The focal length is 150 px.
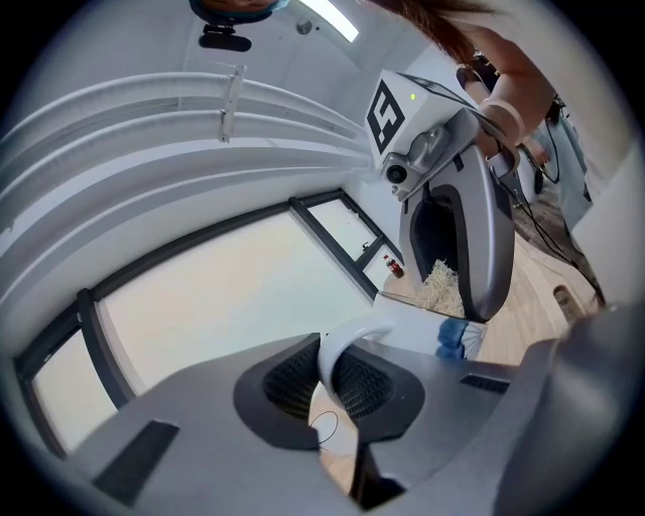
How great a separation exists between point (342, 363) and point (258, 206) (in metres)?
1.21

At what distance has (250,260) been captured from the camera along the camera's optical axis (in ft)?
3.15

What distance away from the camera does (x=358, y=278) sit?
3.728 ft

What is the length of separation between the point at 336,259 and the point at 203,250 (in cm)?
95.3

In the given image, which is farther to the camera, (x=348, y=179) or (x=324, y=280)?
(x=348, y=179)

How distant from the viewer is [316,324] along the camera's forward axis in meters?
0.94

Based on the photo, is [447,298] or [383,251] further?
[383,251]

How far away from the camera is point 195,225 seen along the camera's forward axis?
0.77 meters

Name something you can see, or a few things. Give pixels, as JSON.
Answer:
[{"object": "cup", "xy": [408, 325]}]

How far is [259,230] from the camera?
3.629 ft

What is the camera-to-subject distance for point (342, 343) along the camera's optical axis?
0.268 ft

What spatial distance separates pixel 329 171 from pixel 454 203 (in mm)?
1501

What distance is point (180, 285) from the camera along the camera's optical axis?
2.242ft

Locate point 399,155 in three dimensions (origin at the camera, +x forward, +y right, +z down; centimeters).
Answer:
(10.4, 6.4, -8.7)

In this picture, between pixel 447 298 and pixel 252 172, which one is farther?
pixel 252 172

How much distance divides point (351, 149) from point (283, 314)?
1867 mm

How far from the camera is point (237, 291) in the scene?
828mm

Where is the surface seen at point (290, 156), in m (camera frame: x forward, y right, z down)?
(1.114, -0.255, -0.860)
